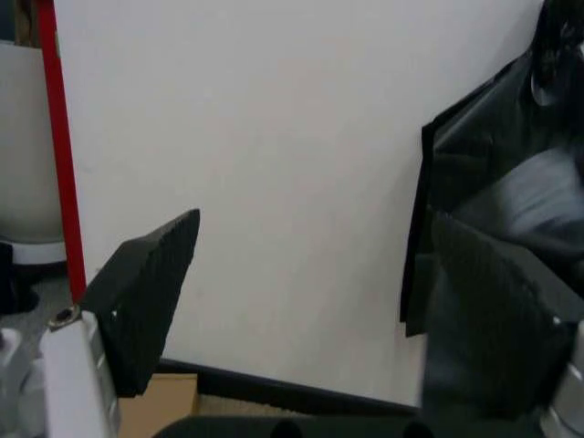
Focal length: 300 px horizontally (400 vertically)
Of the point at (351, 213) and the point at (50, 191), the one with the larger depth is the point at (50, 191).
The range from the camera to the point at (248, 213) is 52.1 centimetres.
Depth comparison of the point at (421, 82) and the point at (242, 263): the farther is the point at (242, 263).
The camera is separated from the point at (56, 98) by 49.8 centimetres.
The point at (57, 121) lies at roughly 50.8 centimetres from the camera.
